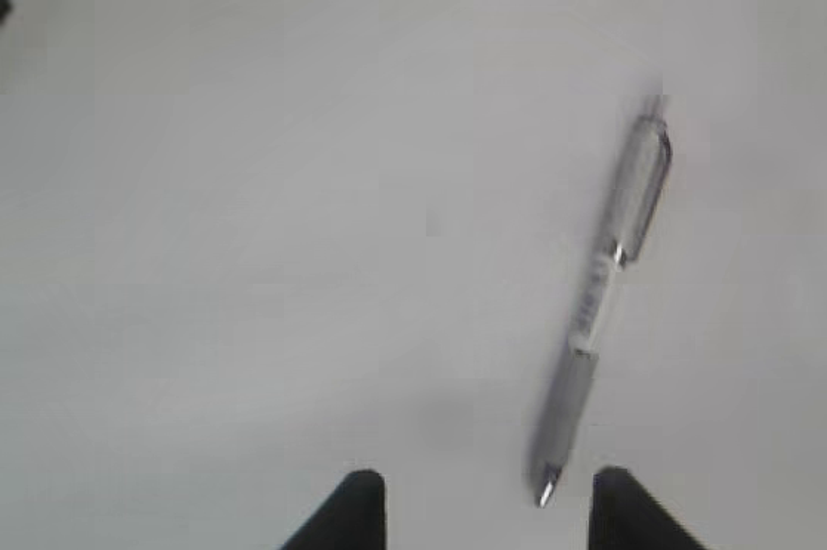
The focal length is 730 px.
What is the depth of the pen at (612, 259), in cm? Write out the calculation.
Actual size ≈ 14.2 cm
Edges: (534, 493), (665, 101)
Size in pixels = sqrt((665 - 534)^2 + (493 - 101)^2) = 413 px
Distance = focal length * actual size / size in pixels = 730 * 14.2 / 413 = 25.1 cm
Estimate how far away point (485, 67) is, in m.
0.246
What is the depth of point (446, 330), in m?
0.245
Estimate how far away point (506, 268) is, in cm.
24.7
